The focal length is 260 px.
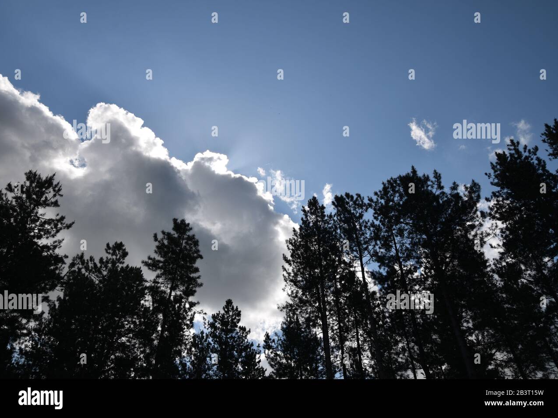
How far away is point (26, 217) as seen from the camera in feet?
47.5

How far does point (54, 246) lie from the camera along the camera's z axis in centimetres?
1482

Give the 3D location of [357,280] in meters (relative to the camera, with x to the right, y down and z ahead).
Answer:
(5.24, 4.81, 17.50)

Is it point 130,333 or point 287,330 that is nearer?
point 130,333

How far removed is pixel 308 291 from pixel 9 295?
50.9ft

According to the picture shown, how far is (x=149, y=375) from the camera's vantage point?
15.9m

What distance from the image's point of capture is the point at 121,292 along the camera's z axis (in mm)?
17383

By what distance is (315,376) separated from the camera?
2176cm

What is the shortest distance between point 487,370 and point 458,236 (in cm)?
1008

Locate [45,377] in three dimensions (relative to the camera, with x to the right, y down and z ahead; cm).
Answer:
(-1352, 976, 1536)

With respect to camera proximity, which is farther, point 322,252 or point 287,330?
point 287,330

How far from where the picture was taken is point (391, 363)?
62.7 ft

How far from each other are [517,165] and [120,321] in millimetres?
26458

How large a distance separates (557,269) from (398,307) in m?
8.49

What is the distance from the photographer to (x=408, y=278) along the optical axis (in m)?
16.0

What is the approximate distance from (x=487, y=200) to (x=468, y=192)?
1851mm

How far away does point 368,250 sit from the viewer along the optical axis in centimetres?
1751

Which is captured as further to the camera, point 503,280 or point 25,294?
point 503,280

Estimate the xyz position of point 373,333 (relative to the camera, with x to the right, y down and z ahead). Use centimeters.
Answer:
(516, 675, 1422)

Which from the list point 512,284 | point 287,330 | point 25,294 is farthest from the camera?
point 287,330

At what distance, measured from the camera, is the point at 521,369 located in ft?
53.9

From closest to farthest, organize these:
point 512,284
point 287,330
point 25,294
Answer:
point 25,294, point 512,284, point 287,330

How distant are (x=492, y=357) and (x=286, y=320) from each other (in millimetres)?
13956
